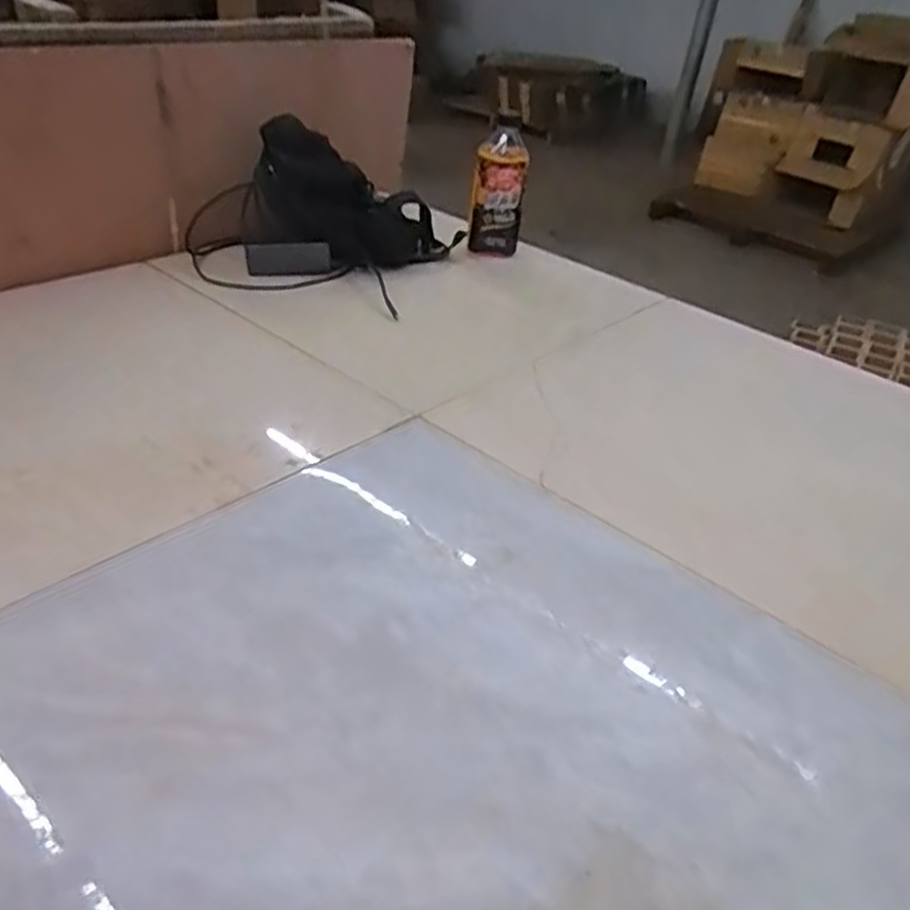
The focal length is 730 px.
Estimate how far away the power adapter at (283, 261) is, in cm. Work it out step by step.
Edges: (245, 260), (332, 258)
Real span ≈ 13.6 cm
Span in pixels = √((332 - 245)² + (260 - 258)²) = 87 px
Distance from the camera = focal length · real span / span in pixels = 730 · 13.6 / 87 = 114.1 cm
